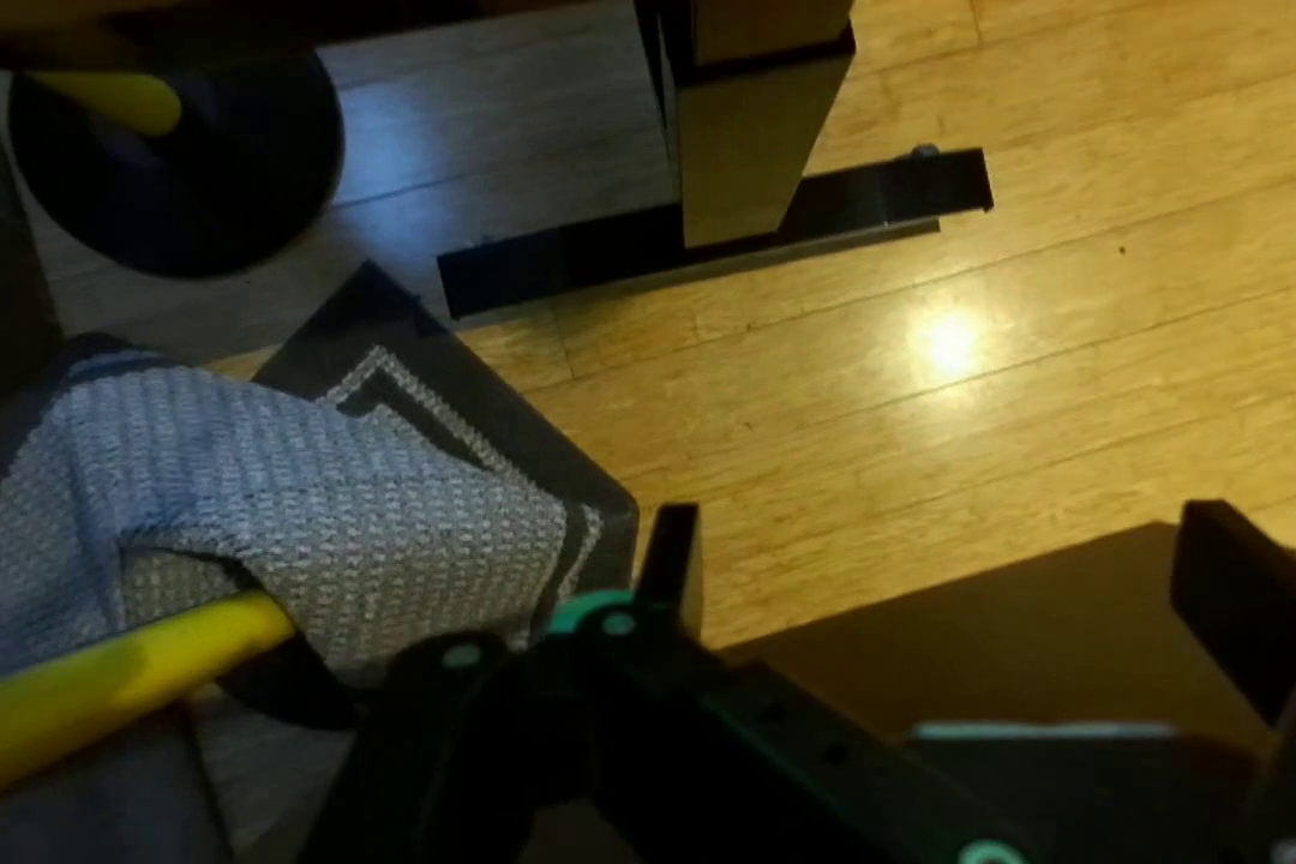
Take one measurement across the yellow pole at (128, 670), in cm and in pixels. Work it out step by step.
Physical size ≈ 6.1 cm
Endpoints: (113, 640), (149, 711)
Size in pixels = √((149 - 113)² + (711 - 640)²) = 80 px
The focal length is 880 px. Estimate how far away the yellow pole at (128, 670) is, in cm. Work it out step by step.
Depth = focal length · physical size / size in pixels = 880 · 6.1 / 80 = 67.1 cm
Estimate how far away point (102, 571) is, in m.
0.863
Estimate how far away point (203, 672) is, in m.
0.748
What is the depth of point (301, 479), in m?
0.895
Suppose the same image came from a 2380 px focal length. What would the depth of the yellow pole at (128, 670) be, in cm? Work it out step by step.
Depth = focal length · physical size / size in pixels = 2380 · 6.1 / 80 = 181.5 cm
